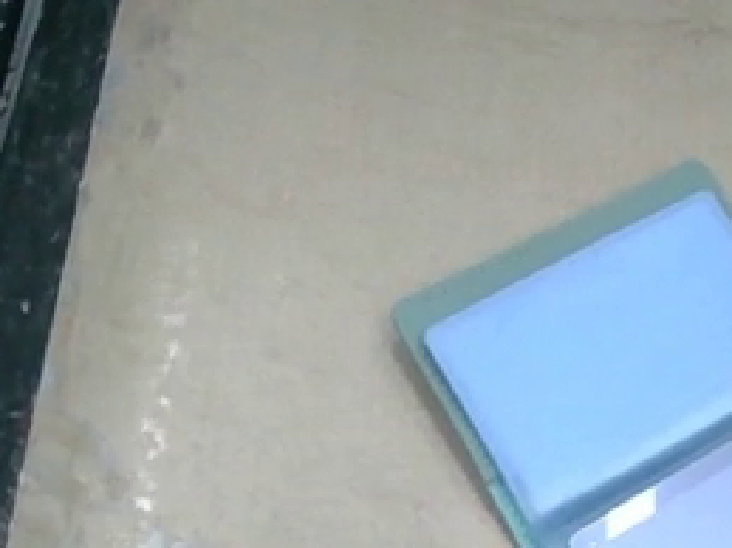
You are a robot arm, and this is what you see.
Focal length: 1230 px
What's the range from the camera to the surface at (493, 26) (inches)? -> 16.1
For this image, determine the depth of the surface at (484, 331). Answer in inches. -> 13.4
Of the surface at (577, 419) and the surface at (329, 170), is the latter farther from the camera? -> Yes.
